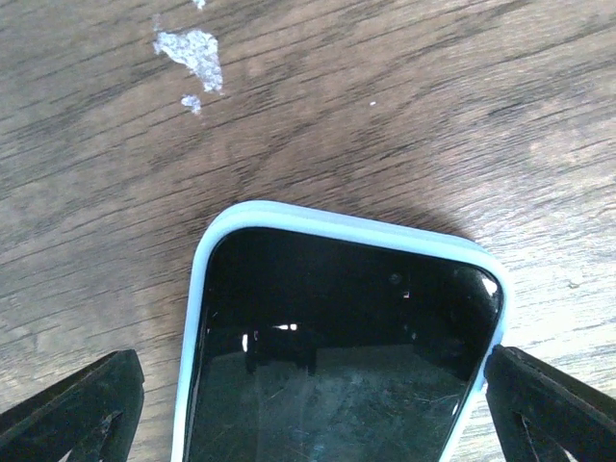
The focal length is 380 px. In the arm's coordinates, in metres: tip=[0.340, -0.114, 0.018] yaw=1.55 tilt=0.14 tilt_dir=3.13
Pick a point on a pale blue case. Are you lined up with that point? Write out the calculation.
Pale blue case: at (337, 337)
Going straight down, the gripper lands at: (314, 371)
Offset right in the image ~ 0.005 m
Offset up in the image ~ 0.011 m
Image right, in the arm's axes = (cos(yaw), sin(yaw)) = (cos(1.55), sin(1.55)) = (0.021, 1.000)
Image up, in the arm's axes = (-sin(yaw), cos(yaw)) = (-1.000, 0.021)
Move = offset right * image right + offset up * image up = 0.005 * (0.021, 1.000) + 0.011 * (-1.000, 0.021) = (-0.011, 0.005) m
New position = tip + move = (0.340, -0.114) + (-0.011, 0.005) = (0.329, -0.109) m
Distance to move = sqrt((-0.011)**2 + 0.005**2) = 0.012 m
Lined up (within 0.02 m)? 0.012 < 0.02, so yes
